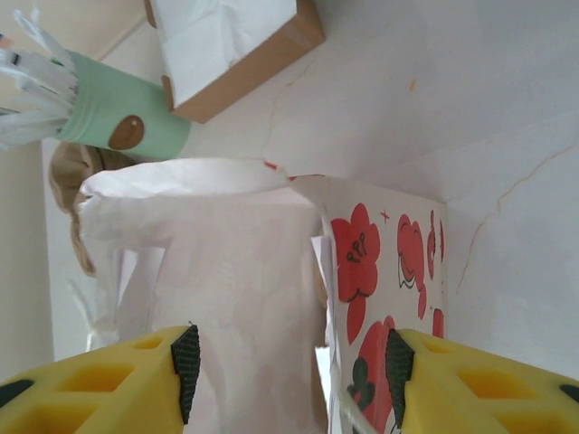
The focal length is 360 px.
A graduated filter darkens the photo progressively toward its bottom edge. Which of the mint green cup or the brown cardboard carrier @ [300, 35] gets darkened more?
the mint green cup
To reach the mint green cup from the image centre, should the gripper move away from or towards the image's left edge?
towards
If a crop box centered on the brown cardboard carrier were slid until it was centered on the mint green cup, would it slide left or right?
left
